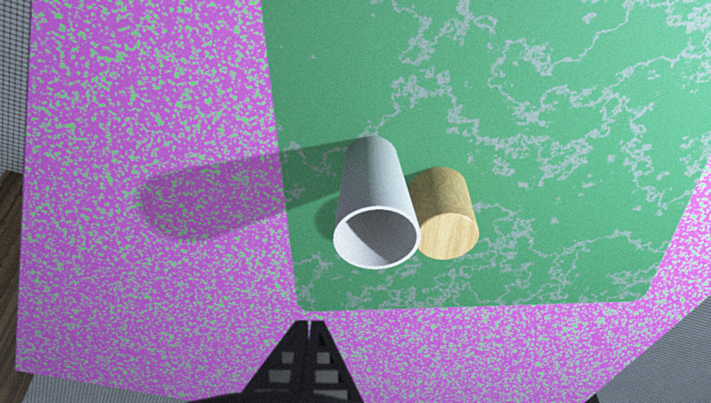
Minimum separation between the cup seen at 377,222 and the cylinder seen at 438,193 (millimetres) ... 18 millimetres
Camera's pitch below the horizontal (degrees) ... 49 degrees
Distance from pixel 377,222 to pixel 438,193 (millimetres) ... 63 millimetres
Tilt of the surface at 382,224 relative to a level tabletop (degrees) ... 84 degrees
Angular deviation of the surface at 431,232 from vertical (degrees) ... 90 degrees
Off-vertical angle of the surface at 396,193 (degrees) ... 6 degrees
